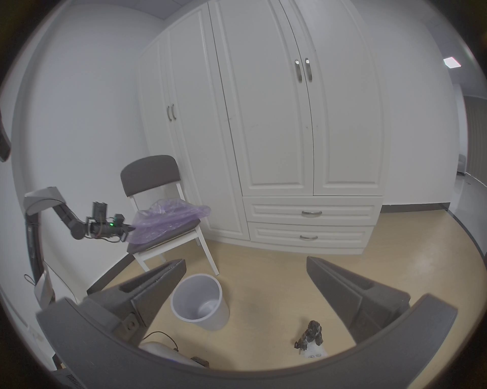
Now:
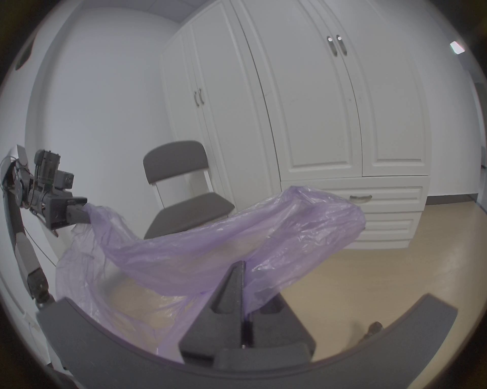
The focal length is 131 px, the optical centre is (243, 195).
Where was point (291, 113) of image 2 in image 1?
[252, 137]
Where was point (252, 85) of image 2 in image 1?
[218, 108]
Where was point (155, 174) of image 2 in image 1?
[132, 188]
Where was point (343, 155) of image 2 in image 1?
[296, 177]
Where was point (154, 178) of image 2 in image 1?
[131, 191]
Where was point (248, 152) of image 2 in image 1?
[214, 169]
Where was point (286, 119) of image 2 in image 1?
[247, 143]
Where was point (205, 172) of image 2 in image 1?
[178, 184]
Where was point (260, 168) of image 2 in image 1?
[225, 183]
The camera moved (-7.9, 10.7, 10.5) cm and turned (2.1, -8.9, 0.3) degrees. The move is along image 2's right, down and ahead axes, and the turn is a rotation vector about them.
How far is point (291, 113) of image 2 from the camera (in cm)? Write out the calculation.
Same point in image 1: (252, 137)
Lens distortion: too large to triangulate
Estimated depth ≈ 51.6 cm
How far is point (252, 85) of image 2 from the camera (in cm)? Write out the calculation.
Same point in image 1: (218, 108)
Lens distortion: too large to triangulate
Estimated depth ≈ 53.7 cm
